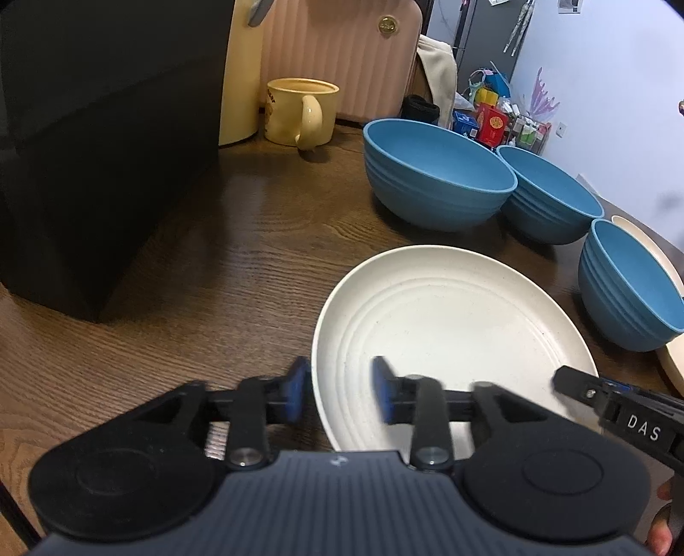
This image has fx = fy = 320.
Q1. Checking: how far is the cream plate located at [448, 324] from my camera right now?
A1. 20.5 cm.

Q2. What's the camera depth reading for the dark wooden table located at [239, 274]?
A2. 22.4 cm.

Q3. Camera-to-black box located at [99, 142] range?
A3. 13.9 cm.

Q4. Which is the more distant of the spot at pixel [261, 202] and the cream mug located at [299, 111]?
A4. The cream mug located at [299, 111].

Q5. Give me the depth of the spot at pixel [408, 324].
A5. 20.0 cm.

